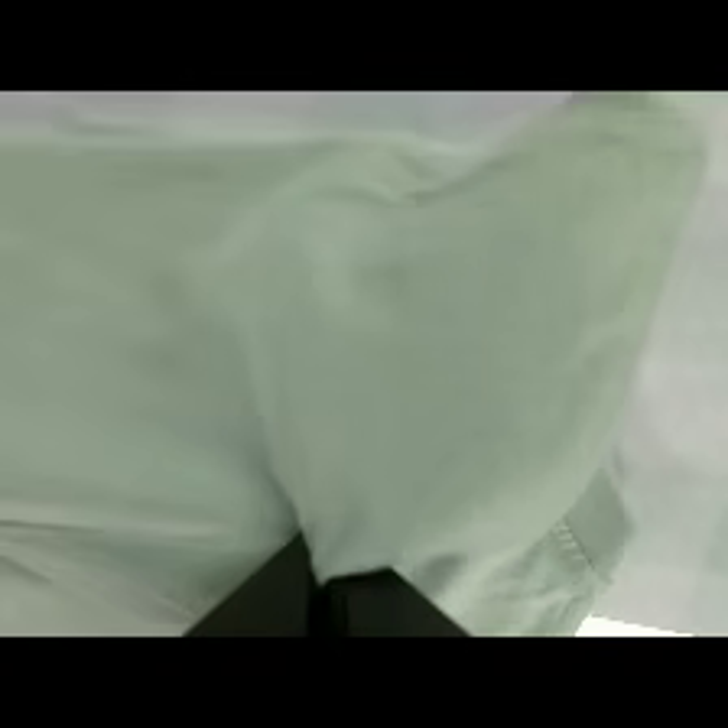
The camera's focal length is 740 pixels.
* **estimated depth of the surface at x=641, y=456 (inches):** 10.3
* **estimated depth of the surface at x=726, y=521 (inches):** 10.6
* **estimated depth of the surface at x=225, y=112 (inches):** 9.3
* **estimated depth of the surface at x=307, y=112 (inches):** 9.2
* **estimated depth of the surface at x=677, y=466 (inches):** 10.3
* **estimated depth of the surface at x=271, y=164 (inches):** 9.3
